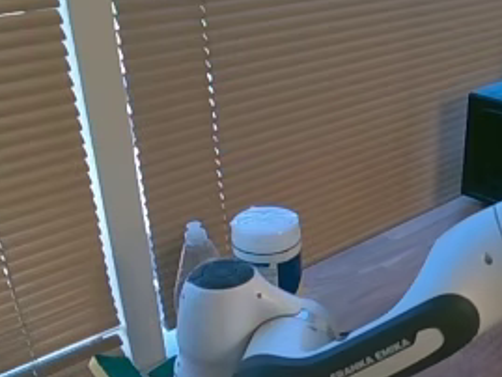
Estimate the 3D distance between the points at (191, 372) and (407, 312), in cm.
26.8
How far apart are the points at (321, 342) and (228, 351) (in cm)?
10.1
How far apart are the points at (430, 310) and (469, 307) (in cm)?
3.8
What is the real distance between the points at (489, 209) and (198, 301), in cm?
30.6
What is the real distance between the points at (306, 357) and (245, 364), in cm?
6.4
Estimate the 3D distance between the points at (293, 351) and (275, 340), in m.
0.031
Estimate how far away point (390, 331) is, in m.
0.688
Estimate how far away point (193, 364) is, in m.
0.815
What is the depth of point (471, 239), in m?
0.704
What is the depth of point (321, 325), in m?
0.802
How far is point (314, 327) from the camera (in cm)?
79.2
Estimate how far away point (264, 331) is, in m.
0.784
